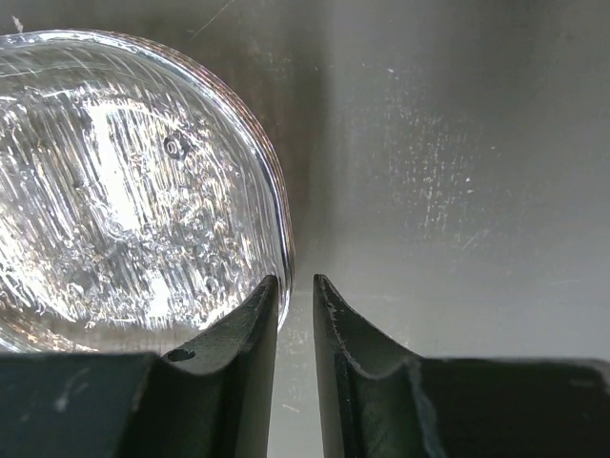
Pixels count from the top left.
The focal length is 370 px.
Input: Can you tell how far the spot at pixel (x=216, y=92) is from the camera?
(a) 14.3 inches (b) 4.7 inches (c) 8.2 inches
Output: b
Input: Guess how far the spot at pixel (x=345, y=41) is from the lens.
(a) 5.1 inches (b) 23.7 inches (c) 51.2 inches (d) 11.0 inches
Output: a
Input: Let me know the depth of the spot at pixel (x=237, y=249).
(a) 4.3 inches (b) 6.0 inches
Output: b
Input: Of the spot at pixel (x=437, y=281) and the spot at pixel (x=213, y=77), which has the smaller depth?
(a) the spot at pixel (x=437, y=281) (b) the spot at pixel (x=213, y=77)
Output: b
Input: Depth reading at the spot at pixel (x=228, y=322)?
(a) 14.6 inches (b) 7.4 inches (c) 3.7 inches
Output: c
